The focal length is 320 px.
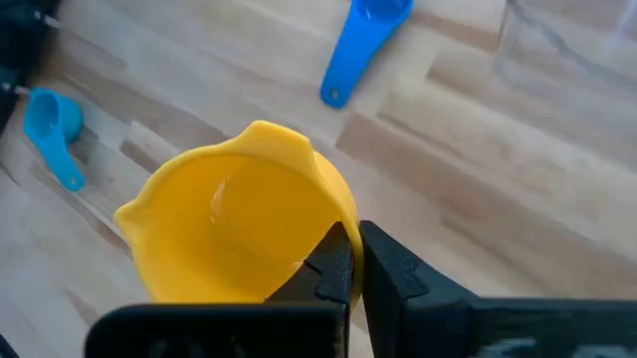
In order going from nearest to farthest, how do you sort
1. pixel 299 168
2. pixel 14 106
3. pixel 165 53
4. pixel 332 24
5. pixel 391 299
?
pixel 391 299 → pixel 299 168 → pixel 332 24 → pixel 165 53 → pixel 14 106

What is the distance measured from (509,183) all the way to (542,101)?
0.232 ft

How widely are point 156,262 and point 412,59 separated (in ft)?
0.880

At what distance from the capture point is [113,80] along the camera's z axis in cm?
41.4

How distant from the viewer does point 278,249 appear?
13.7 centimetres

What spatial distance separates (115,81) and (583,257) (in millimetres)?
530

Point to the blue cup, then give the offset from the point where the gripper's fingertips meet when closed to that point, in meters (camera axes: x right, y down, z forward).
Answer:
(363,47), offset (0.025, -0.138, 0.179)

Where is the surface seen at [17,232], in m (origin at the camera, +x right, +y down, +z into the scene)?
(-0.434, 0.073, 0.452)

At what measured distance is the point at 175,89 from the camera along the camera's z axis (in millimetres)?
380

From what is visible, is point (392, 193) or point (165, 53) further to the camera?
point (165, 53)

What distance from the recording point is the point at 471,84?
277 millimetres

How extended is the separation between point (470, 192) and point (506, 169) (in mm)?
33

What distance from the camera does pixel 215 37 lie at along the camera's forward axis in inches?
14.46

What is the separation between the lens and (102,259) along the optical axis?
39.8cm

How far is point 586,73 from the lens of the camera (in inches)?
9.83

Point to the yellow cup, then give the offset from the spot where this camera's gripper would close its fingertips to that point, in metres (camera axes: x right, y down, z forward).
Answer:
(236,228), offset (-0.048, 0.002, 0.027)

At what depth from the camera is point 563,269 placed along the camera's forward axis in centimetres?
24.6

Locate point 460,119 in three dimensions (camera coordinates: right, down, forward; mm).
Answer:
(117, -52, 278)

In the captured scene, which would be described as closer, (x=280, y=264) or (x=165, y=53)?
(x=280, y=264)
